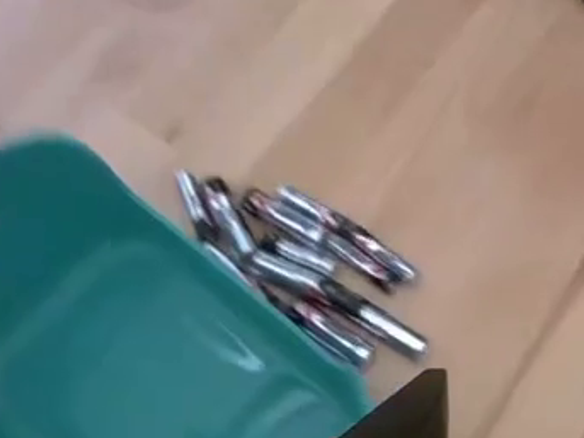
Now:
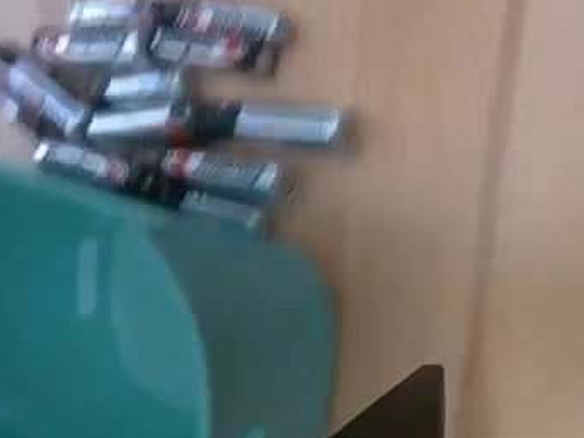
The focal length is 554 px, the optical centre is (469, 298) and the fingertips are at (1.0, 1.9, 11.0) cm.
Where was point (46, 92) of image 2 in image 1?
[233, 220]
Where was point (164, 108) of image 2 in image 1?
[315, 278]
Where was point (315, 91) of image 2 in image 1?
[412, 318]
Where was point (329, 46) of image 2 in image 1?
[432, 298]
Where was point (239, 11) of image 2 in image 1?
[393, 256]
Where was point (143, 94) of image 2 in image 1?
[304, 262]
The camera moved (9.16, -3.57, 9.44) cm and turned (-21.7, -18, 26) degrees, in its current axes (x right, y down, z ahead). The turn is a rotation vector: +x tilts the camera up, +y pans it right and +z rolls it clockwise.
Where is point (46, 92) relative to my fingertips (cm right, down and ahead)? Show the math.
Same point in image 1: (233, 220)
Lens distortion: small
Without the rotation = (233, 220) rotated by (21.7, 18, -26) degrees = (346, 87)
Shift in x = 346 - 46 = 300 px
Pixels from centre = 346 - 469 = -123 px
Depth = (focal length × move right - pixels from centre × move ahead) / shift = (554 × 9.16 - (-123) × 9.44) / 300 = (5074.64 - (-1161.12)) / 300 = 6235.76 / 300 = 20.8 cm
Right of the camera ≈ -16.1 cm
Down from the camera ≈ -7.8 cm
From the fingertips = (right, down, depth) - fingertips = (-16.1, -7.8, 20.8) - (1.0, 1.9, 11.0) = (-17.1, -9.7, 9.8) cm
Would closing now pinch that exact spot? no
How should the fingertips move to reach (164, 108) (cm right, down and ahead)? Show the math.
Same point in image 1: (315, 278)
Lens distortion: small
Without the rotation = (315, 278) rotated by (21.7, 18, -26) degrees = (443, 100)
Shift in x = 443 - 164 = 279 px
Pixels from centre = 443 - 469 = -26 px
Depth = (focal length × move right - pixels from centre × move ahead) / shift = (554 × 9.16 - (-26) × 9.44) / 279 = (5074.64 - (-245.44)) / 279 = 5320.08 / 279 = 19.1 cm
Right of the camera ≈ -10.7 cm
Down from the camera ≈ -6.6 cm
From the fingertips = (right, down, depth) - fingertips = (-10.7, -6.6, 19.1) - (1.0, 1.9, 11.0) = (-11.7, -8.5, 8.1) cm
Would closing now pinch that exact spot? no
